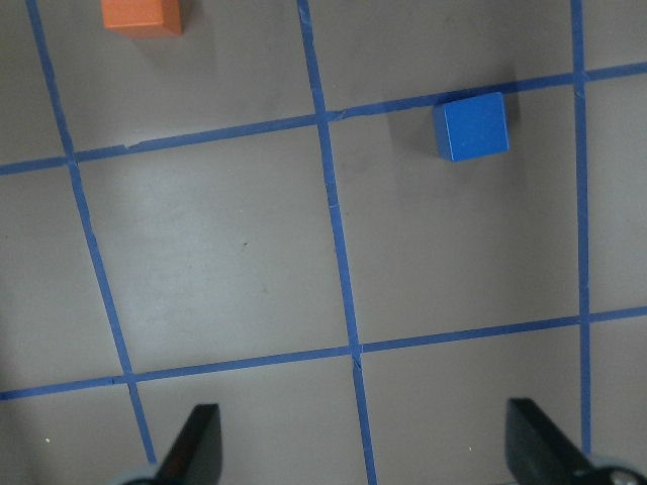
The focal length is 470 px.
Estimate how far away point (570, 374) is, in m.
0.500
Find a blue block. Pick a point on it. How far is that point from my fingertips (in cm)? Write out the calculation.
Where the fingertips would meet: at (360, 411), depth: about 16.0 cm
Blue block: at (470, 125), depth: about 39.3 cm
Forward = object depth - fingertip depth = 39.3 - 16.0 = 23.3 cm
Right of the fingertips: about 10.9 cm
Down from the fingertips: about -15.5 cm
Straight-line distance = sqrt(forward^2 + right^2 + down^2) = sqrt(23.3^2 + 10.9^2 + (-15.5)^2) = 30.0 cm
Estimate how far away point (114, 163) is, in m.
0.455
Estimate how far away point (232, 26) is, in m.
0.424
